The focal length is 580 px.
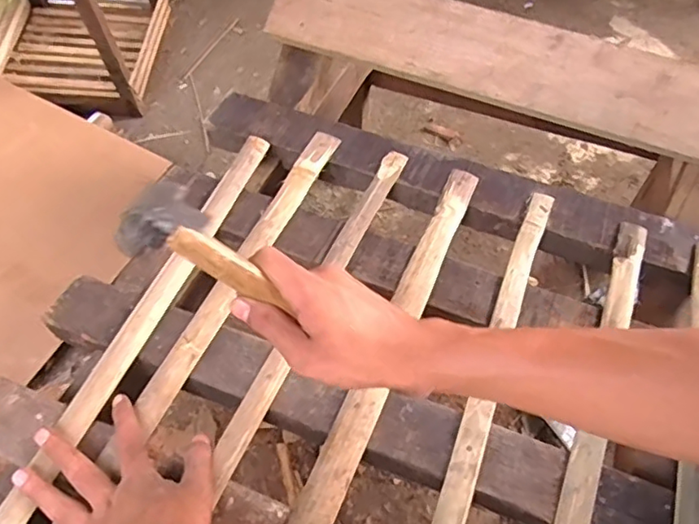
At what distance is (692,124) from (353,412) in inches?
18.49

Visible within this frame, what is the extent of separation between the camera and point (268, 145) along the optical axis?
666 millimetres

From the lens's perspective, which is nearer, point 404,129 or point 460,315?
point 460,315

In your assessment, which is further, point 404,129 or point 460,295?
point 404,129

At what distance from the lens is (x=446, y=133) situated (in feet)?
3.850

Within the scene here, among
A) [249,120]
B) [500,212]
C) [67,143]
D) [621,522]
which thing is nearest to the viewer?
[621,522]

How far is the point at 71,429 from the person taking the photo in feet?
1.602

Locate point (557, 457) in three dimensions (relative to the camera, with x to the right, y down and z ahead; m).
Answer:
(0.169, 0.159, 0.465)

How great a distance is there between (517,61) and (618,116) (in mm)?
126

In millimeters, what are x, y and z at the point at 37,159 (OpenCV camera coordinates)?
(-525, -174, 1002)

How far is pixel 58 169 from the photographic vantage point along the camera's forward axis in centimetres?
99.6

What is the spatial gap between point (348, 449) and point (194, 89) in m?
1.015

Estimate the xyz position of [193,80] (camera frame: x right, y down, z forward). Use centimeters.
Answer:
(-34.1, -39.6, 128.5)

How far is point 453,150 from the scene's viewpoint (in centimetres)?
115.0

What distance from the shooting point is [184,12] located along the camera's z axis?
1.426 meters

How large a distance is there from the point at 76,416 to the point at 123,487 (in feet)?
0.301

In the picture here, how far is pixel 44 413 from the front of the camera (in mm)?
504

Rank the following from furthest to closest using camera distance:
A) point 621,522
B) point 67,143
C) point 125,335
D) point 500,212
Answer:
point 67,143 → point 500,212 → point 125,335 → point 621,522

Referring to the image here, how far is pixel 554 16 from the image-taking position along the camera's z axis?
1479 millimetres

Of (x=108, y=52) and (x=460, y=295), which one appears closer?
(x=460, y=295)

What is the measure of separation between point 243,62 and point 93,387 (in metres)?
0.981

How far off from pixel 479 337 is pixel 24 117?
97.5 centimetres

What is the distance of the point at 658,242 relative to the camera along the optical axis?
1.941 ft
